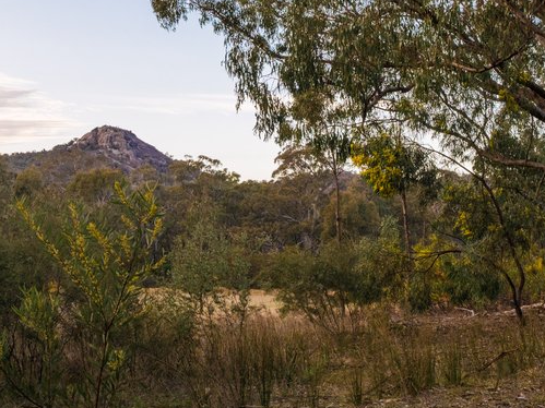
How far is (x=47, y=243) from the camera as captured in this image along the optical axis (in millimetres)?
4788

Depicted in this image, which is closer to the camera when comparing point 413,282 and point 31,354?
point 31,354

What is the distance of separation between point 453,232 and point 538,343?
6278mm

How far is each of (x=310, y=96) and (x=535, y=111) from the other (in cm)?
354

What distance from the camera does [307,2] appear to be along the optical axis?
47.0 feet

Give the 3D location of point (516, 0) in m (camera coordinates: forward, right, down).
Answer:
(12.61, 3.56, -2.99)

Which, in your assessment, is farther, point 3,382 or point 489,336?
point 489,336

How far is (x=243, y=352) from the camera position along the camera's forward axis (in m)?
7.06

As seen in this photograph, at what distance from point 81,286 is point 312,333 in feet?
19.4

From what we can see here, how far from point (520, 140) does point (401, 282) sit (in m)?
4.18

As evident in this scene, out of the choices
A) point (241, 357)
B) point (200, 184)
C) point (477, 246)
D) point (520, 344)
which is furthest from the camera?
point (200, 184)

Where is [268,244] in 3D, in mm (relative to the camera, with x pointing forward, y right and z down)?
(36470, -197, 1712)

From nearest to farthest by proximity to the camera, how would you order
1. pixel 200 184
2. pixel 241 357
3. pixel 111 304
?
1. pixel 111 304
2. pixel 241 357
3. pixel 200 184

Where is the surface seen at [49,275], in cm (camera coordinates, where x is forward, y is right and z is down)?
(846, -220, 71)

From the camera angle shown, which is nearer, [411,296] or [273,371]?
[273,371]

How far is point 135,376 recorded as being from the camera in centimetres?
767

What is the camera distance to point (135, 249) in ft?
16.3

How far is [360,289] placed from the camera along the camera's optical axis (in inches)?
589

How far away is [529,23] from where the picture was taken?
39.4 ft

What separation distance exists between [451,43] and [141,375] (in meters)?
7.19

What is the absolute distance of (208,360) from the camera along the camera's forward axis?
23.9 ft

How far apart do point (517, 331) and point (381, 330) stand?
59.9 inches

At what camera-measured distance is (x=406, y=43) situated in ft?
41.5
